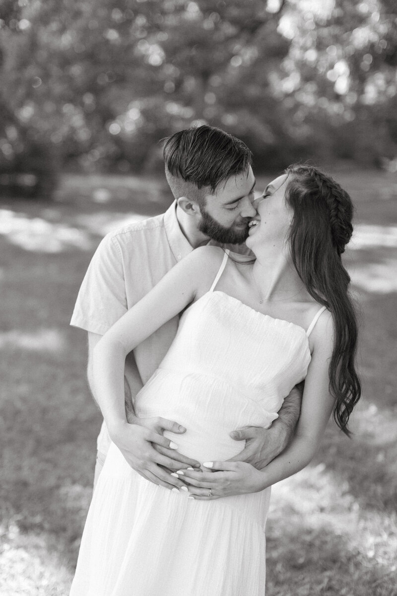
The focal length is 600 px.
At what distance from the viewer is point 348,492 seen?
412 cm

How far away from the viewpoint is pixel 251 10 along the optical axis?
11.4 metres

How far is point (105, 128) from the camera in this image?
20812mm

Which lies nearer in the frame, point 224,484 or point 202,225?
point 224,484

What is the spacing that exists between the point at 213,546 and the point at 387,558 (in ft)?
6.04

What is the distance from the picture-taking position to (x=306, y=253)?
241 centimetres

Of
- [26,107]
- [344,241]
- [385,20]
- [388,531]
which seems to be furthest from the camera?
[26,107]

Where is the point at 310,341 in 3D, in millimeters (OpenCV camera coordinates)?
(441, 172, 2371)

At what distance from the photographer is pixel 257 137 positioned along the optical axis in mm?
22734

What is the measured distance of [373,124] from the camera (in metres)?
17.1

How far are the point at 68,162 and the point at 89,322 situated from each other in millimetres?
24700

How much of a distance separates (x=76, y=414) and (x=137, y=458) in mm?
3114

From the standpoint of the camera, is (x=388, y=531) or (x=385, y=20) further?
(x=385, y=20)

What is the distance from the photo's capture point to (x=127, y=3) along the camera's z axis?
11.9 metres

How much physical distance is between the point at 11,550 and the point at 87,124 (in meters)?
19.7

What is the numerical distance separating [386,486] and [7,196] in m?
15.2

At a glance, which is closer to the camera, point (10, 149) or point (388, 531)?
point (388, 531)

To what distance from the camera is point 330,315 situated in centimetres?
239

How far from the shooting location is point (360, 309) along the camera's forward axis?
2703mm

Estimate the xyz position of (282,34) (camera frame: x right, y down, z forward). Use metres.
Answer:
(1.37, -4.30, 9.86)

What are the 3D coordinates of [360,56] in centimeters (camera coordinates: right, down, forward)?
(195, -290, 727)

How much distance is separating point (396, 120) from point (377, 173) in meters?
12.2

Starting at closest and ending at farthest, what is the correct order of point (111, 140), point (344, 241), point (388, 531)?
point (344, 241), point (388, 531), point (111, 140)
